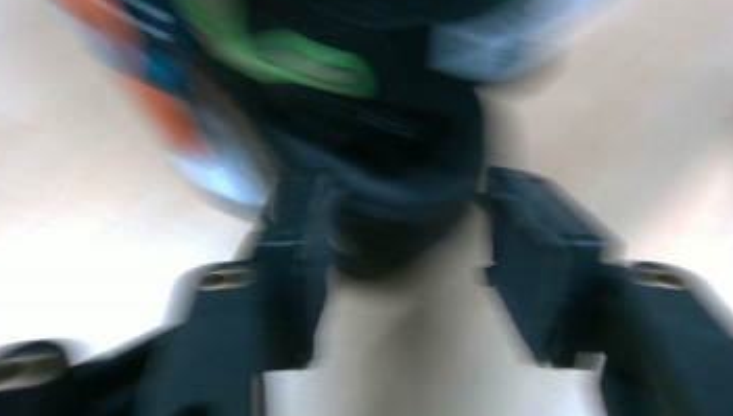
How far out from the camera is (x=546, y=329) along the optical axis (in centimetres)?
7.9

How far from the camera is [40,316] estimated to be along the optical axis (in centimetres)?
14.4

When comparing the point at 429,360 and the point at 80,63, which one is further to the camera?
the point at 80,63

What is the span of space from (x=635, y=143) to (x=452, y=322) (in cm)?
9.8

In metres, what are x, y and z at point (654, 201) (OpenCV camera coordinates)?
(0.097, -0.002, 0.148)

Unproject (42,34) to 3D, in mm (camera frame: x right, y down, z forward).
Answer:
(-156, -83, 224)

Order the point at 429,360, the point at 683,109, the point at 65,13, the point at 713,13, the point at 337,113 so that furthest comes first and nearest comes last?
the point at 65,13 → the point at 713,13 → the point at 683,109 → the point at 429,360 → the point at 337,113

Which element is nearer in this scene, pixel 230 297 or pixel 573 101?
pixel 230 297

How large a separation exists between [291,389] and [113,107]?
142mm

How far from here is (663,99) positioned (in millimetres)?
172

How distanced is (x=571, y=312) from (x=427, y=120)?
0.048 m

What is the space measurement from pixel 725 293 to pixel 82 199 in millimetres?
215

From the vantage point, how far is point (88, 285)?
5.84 inches

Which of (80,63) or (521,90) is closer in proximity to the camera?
(521,90)

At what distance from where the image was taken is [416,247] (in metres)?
0.129

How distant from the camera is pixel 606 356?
7.3 cm

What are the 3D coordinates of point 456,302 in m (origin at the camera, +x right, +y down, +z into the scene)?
(0.027, 0.028, 0.135)

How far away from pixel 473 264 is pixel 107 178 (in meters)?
0.137

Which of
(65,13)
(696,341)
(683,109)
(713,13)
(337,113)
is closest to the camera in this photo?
(696,341)

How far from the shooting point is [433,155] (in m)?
0.101

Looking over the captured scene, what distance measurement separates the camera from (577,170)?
15.7 centimetres

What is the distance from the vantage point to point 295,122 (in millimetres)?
102
